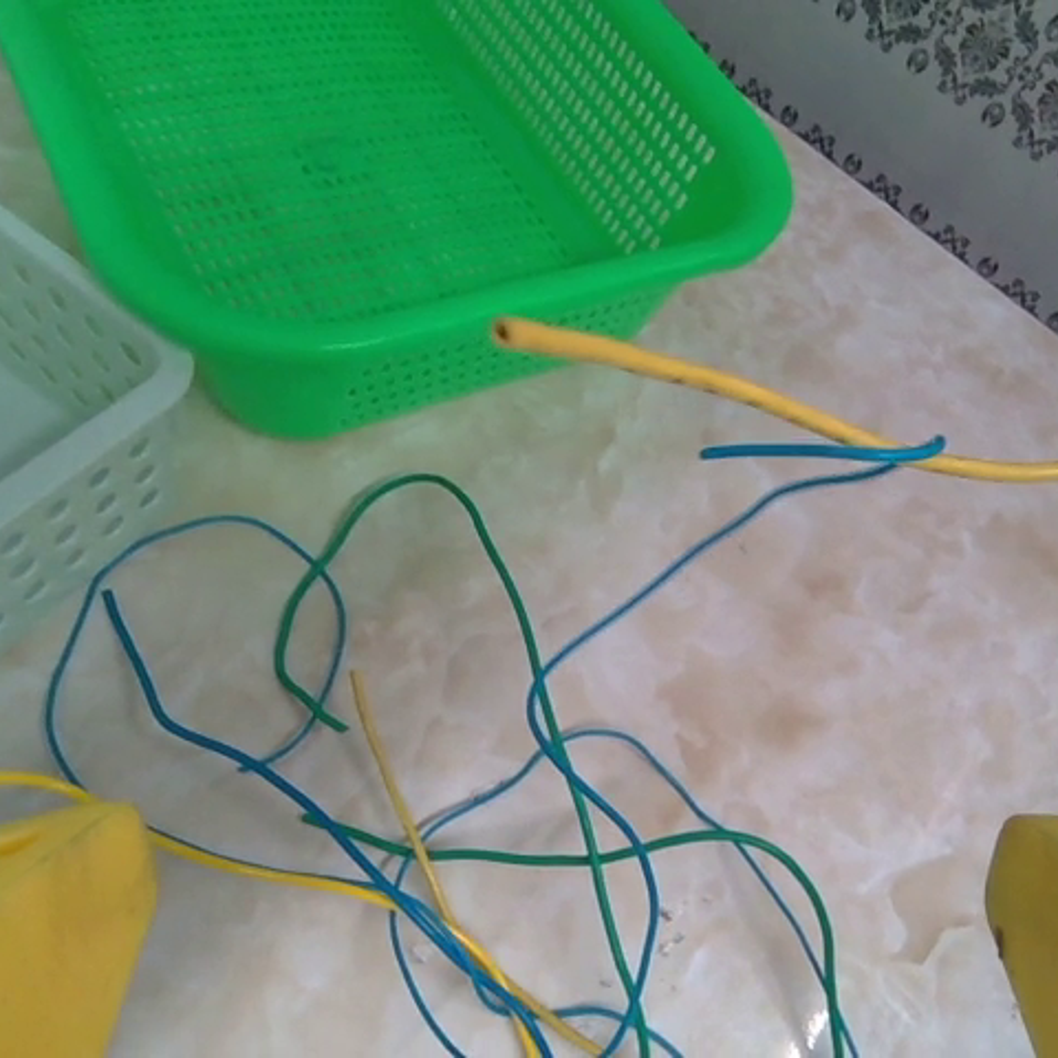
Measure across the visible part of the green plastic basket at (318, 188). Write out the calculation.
Real size ≈ 24.3 cm
Opposite edges: (73, 218), (785, 218)
Apparent size = 785 - 73 = 712 px
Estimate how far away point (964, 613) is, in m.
0.383
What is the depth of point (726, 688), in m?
0.333
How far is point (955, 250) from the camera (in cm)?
60.1
